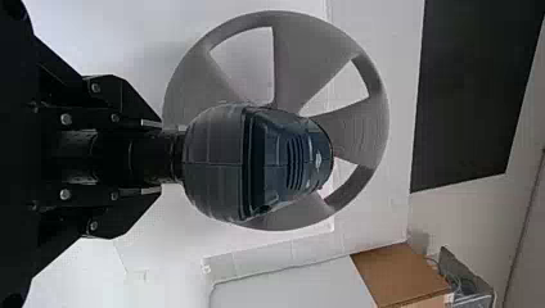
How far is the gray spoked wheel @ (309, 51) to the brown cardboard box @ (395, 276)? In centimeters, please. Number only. 123.6
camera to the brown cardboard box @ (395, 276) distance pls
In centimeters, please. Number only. 122.8
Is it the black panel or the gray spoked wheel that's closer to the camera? gray spoked wheel
